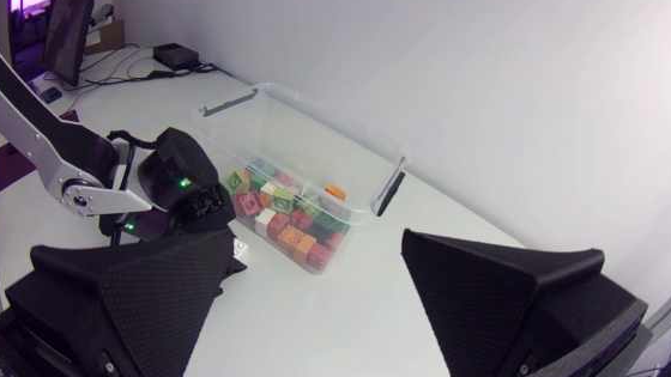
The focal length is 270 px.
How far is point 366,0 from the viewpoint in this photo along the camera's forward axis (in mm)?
517

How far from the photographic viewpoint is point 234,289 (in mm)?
345

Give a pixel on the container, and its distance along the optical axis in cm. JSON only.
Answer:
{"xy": [308, 145], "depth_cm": 46.6}

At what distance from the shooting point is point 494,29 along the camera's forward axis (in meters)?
0.405

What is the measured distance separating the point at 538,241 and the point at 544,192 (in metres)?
0.140

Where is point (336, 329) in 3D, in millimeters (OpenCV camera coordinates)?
(3, 194, 337)

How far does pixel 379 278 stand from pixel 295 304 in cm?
14.2

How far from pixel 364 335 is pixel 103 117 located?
0.810m

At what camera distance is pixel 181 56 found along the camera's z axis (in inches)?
32.48

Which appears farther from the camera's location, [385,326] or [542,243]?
[542,243]

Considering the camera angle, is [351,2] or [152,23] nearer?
[351,2]

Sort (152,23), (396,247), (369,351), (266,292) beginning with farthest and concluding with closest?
(152,23), (396,247), (266,292), (369,351)

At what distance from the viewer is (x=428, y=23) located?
0.475 meters

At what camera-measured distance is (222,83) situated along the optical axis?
0.821 meters

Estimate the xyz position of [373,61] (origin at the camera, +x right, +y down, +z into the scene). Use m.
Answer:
(0.092, -0.298, 0.592)

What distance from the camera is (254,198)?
36.8 centimetres

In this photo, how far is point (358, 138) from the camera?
42.0 cm

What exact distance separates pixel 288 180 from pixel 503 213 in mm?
557
